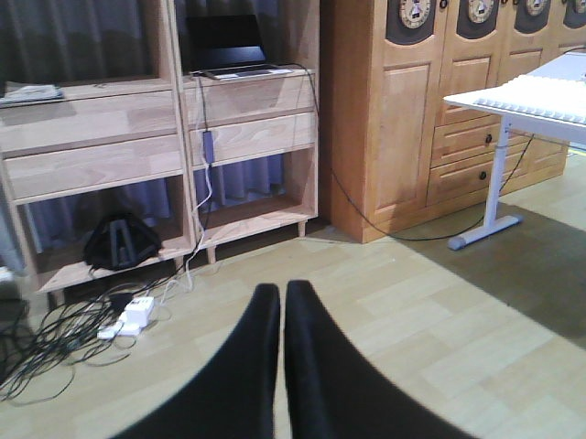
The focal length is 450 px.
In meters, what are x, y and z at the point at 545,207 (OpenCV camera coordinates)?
(1.362, 0.033, 2.354)

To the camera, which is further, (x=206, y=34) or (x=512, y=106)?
(x=206, y=34)

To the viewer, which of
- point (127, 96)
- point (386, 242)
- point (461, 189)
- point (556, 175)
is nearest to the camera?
point (127, 96)

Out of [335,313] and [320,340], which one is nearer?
[320,340]

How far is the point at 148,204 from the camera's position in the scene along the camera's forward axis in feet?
6.71

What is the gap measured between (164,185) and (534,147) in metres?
1.96

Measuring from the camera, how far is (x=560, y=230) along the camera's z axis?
6.978 feet

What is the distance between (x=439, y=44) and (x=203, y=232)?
1261 mm

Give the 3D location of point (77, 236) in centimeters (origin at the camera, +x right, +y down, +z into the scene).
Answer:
(-86.7, 15.2, 195.1)

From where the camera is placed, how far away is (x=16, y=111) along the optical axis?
138.9 centimetres

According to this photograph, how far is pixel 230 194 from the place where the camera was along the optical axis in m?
2.28

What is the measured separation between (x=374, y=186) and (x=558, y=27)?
52.02 inches

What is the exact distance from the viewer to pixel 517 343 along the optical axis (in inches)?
57.21

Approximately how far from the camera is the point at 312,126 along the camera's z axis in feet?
6.30

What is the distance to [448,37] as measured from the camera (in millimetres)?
1903

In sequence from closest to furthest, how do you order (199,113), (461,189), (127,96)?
(127,96) < (199,113) < (461,189)

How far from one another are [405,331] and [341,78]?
1047 mm

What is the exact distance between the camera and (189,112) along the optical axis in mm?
1644

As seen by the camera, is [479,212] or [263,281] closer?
[263,281]

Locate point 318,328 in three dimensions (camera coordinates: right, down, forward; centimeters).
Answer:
(0.8, 2.6, 9.2)

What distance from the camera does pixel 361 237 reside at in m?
2.06

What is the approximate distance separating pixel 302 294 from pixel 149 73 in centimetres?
191.8

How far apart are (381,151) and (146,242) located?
40.75 inches
